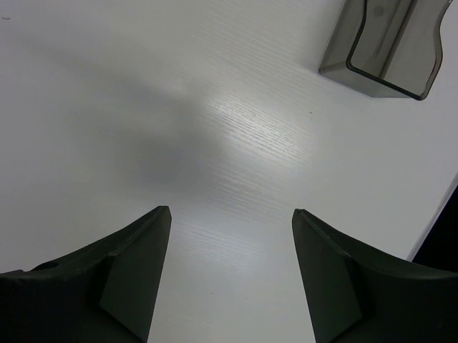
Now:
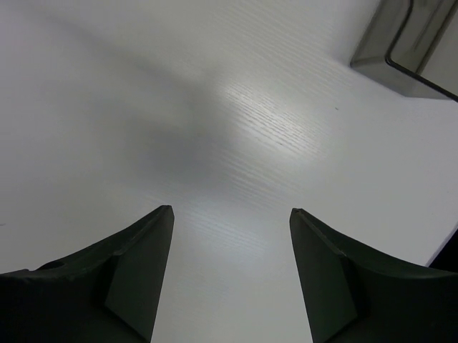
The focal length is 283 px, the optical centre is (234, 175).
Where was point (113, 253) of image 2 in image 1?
on the gripper
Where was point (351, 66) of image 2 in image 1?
[319, 72]
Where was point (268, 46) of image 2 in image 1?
[242, 60]
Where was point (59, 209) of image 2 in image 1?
[52, 226]
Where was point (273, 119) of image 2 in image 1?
[252, 126]
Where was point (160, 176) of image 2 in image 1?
[149, 187]
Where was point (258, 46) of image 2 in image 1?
[233, 59]
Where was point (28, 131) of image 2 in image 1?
[18, 152]
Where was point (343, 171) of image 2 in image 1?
[323, 171]
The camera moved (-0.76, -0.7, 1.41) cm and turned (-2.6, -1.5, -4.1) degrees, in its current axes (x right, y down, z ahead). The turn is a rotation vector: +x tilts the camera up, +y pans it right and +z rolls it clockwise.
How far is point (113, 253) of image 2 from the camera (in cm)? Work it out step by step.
In image 1: it moves with the camera, so can't triangulate
Depth ≈ 8.5 cm
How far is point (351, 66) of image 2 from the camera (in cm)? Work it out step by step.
In image 1: (319, 72)
Lens distortion: small
Without the rotation = (319, 72) rotated by (2.6, 1.5, 4.1) degrees = (337, 63)
Parallax in x = 337 - 351 = -14 px
Pixels from centre = 337 - 234 = 103 px
Depth = (focal length * move right - pixels from centre * move ahead) / parallax = (283 * (-0.76) - 103 * 1.41) / (-14) = (-215.08 - 145.23) / (-14) = -360.31 / (-14) = 25.7 cm
